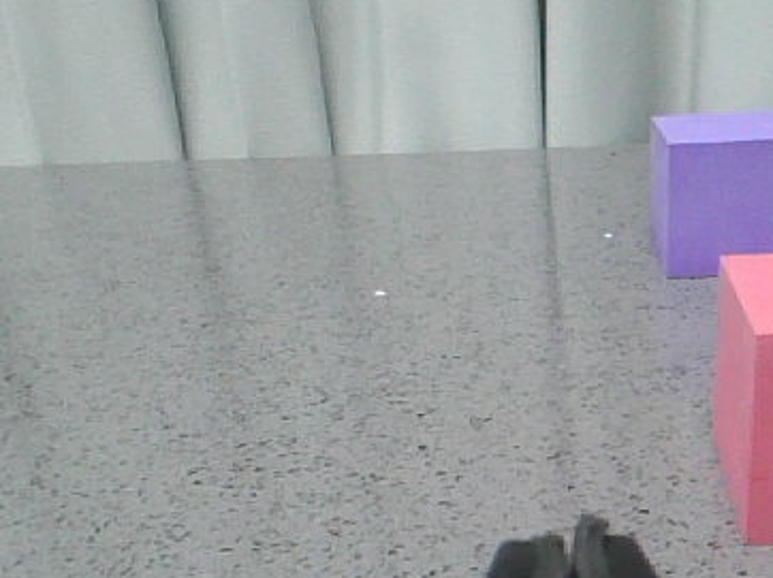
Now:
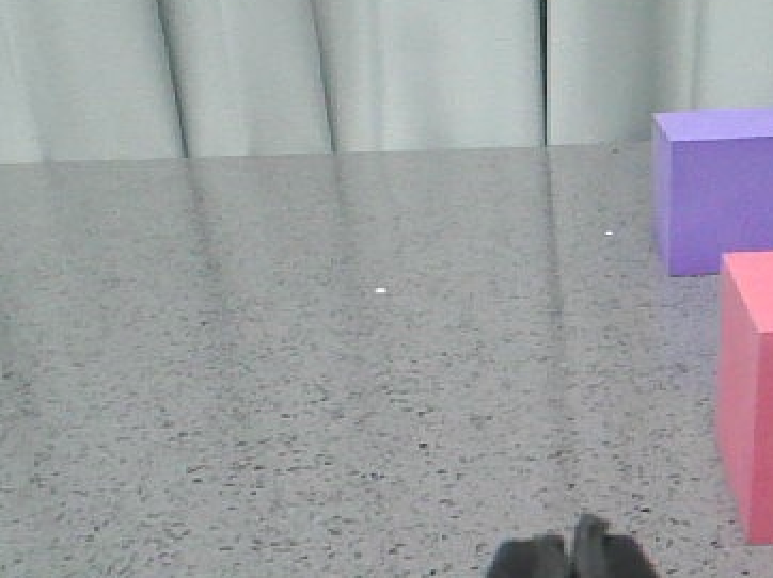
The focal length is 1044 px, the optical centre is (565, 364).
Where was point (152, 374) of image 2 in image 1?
[152, 376]
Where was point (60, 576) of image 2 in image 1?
[61, 577]
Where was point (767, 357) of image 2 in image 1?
[764, 359]
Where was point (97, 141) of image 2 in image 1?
[97, 144]
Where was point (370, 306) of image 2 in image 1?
[369, 308]
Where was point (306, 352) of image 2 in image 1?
[306, 355]
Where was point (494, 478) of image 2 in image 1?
[493, 480]
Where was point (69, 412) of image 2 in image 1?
[69, 414]
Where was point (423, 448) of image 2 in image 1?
[423, 450]
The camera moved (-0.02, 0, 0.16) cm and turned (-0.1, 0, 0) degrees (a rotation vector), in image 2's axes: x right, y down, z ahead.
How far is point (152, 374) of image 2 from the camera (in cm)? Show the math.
In image 1: (152, 376)
Lens distortion: small
Without the rotation = (152, 376) rotated by (0.1, 0, 0) degrees = (152, 374)
Parallax in x = 152 - 152 = 0 px, too small to triangulate
Depth by eye ≈ 38.2 cm
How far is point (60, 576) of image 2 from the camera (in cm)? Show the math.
In image 1: (61, 577)
Lens distortion: small
Without the rotation = (61, 577) rotated by (0.1, 0, 0) degrees = (61, 575)
Parallax in x = 61 - 60 = 1 px, too small to triangulate
Depth by eye ≈ 26.8 cm
